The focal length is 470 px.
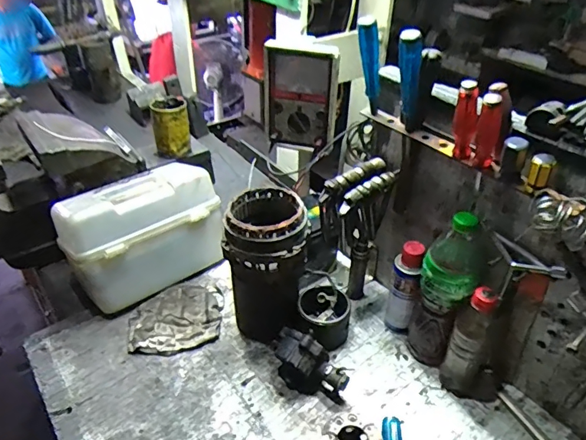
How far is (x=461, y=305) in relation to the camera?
26.02 inches

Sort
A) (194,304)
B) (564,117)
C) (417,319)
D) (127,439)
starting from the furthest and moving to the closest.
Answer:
1. (194,304)
2. (417,319)
3. (127,439)
4. (564,117)

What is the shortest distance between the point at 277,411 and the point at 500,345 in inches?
13.79

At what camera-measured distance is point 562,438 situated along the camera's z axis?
2.152ft

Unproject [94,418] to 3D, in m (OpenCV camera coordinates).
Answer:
(-0.287, 0.287, 0.679)

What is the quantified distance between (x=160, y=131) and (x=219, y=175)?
285 mm

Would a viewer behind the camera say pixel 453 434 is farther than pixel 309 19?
No

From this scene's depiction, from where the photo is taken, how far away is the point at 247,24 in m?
1.44

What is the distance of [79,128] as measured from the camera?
0.96 meters

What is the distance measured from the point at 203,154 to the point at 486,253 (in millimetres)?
671

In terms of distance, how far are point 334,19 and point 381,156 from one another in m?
0.98

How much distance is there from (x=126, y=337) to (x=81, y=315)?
112 mm

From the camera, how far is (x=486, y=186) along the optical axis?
0.62 meters

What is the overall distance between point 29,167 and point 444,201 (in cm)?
109.4

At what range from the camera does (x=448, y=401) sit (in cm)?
70.6

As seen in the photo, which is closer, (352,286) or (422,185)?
(422,185)

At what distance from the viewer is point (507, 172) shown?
549mm

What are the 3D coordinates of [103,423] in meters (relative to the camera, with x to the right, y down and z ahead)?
(-0.272, 0.291, 0.673)

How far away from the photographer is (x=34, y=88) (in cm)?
149.3

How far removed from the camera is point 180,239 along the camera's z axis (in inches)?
33.97

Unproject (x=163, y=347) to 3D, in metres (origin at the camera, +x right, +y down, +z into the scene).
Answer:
(-0.214, 0.210, 0.775)

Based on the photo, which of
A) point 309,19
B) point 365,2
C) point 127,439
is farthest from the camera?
point 365,2

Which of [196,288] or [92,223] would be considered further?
[196,288]
